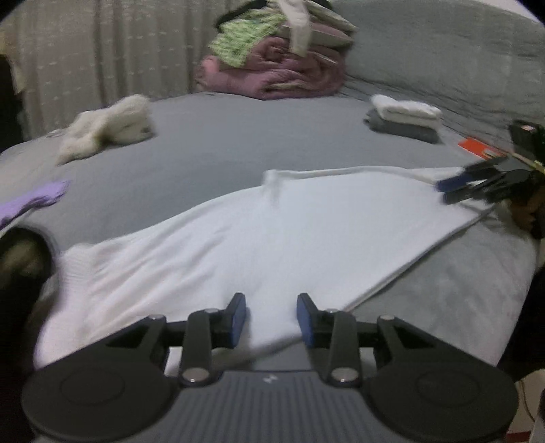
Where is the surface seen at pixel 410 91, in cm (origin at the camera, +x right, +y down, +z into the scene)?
(57.1, -61.1, 81.1)

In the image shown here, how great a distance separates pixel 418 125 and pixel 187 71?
212.5cm

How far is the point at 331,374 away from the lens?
61 millimetres

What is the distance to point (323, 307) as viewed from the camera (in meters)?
0.16

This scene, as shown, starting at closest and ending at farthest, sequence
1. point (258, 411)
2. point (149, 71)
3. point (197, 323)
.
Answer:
point (258, 411), point (197, 323), point (149, 71)

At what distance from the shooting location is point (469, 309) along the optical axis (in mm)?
152

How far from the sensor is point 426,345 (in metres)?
0.07

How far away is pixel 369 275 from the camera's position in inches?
7.21

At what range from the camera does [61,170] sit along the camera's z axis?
0.40 metres

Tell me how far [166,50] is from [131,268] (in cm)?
238.0

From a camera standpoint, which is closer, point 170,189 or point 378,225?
point 378,225

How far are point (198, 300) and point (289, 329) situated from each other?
6.1cm

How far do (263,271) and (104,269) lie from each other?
12.3cm

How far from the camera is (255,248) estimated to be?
20.4 centimetres

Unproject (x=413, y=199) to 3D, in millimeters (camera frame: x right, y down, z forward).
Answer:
(175, -50, 280)

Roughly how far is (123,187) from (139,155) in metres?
0.15

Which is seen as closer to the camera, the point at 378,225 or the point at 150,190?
the point at 378,225

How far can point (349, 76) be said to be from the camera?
1.06 metres

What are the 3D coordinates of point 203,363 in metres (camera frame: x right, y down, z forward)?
(-0.019, 0.035, 0.065)

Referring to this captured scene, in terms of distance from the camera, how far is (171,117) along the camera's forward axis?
2.383 feet

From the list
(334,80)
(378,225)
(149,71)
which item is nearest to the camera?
(378,225)

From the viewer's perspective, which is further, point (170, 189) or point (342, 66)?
point (342, 66)

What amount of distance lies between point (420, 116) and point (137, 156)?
2.157 feet
